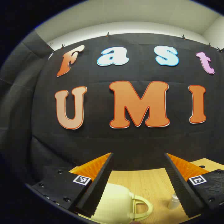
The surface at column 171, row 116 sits 53.5 cm from the camera.
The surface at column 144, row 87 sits 56.6 cm from the camera.
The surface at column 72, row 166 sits 71.5 cm from the camera.
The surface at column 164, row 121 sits 53.9 cm from the camera.
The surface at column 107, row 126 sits 63.3 cm from the camera.
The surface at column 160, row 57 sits 53.6 cm from the camera.
